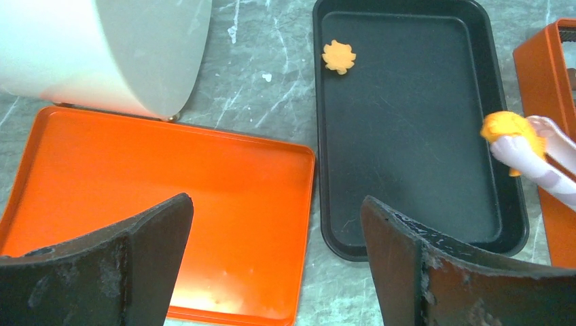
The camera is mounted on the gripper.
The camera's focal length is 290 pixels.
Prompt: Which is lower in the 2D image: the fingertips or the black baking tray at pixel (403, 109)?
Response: In the 2D image, the fingertips appear lower than the black baking tray at pixel (403, 109).

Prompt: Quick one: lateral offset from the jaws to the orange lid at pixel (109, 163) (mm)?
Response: Roughly 201 mm left.

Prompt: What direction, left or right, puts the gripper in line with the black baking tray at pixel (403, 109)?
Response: It's right for the black baking tray at pixel (403, 109).

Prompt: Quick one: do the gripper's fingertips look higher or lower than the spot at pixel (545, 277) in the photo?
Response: In the photo, the gripper's fingertips appear higher than the spot at pixel (545, 277).

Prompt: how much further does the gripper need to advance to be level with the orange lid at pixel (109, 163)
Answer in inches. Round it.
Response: The orange lid at pixel (109, 163) is 5 in ahead.

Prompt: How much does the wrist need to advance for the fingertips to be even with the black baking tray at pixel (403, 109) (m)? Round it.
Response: 0.22 m in the pointing direction.

